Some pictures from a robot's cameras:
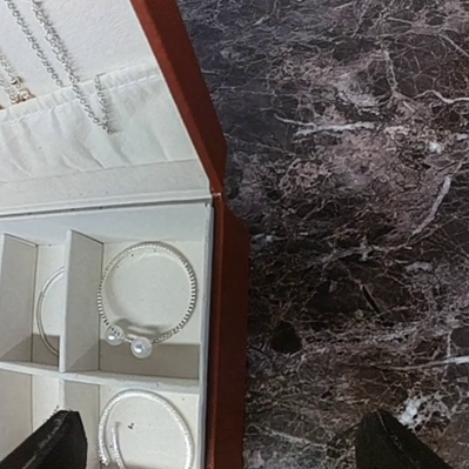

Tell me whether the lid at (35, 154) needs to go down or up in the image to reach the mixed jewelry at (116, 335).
Down
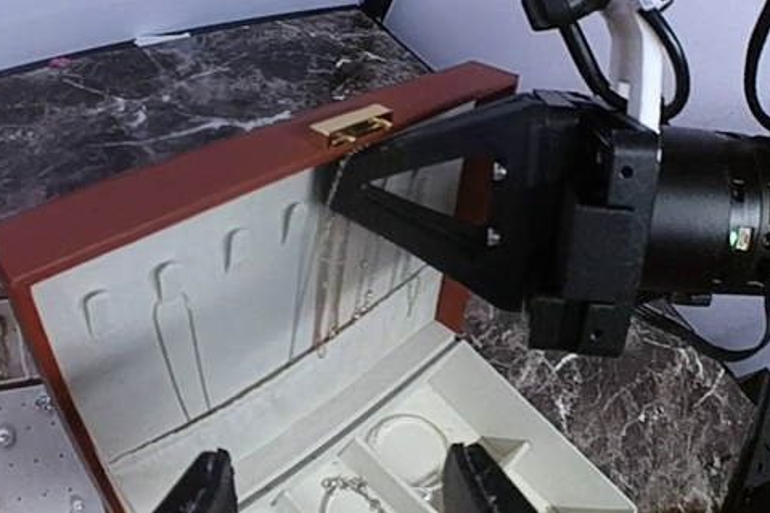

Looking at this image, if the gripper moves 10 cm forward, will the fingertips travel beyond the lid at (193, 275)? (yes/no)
Yes
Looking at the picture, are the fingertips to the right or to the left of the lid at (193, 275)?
Right
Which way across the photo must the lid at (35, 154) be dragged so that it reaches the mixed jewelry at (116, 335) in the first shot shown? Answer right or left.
Right
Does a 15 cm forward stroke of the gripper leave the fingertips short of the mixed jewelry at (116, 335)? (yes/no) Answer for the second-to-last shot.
No
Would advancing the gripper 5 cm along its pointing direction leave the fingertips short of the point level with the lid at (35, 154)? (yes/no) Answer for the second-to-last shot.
Yes
